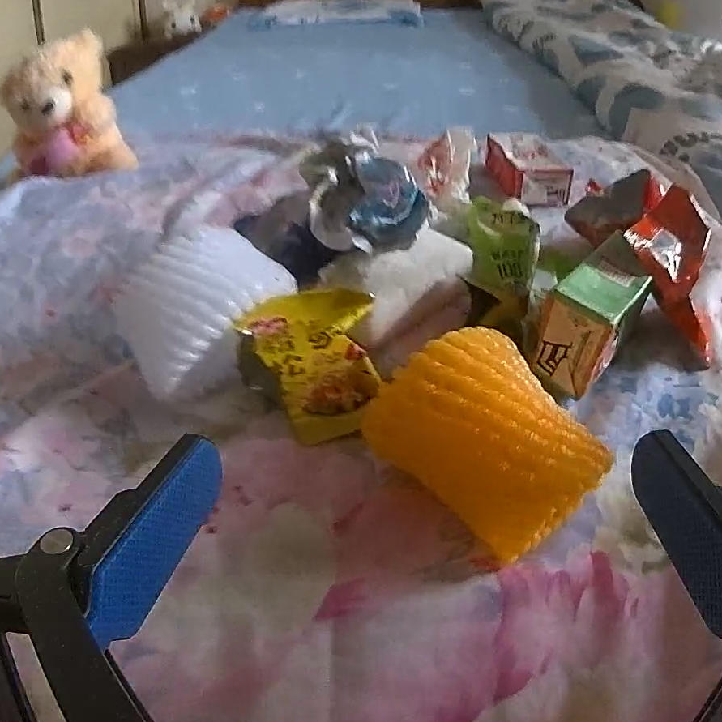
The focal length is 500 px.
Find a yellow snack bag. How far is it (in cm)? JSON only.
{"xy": [309, 369], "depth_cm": 19.6}
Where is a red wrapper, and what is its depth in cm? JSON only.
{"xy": [678, 263], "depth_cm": 23.5}
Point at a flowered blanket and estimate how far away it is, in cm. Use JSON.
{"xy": [366, 612], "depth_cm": 14.6}
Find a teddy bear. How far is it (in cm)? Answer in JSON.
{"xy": [58, 109], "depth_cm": 41.1}
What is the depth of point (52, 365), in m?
0.232
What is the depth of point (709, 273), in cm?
30.6
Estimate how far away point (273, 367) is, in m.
0.189
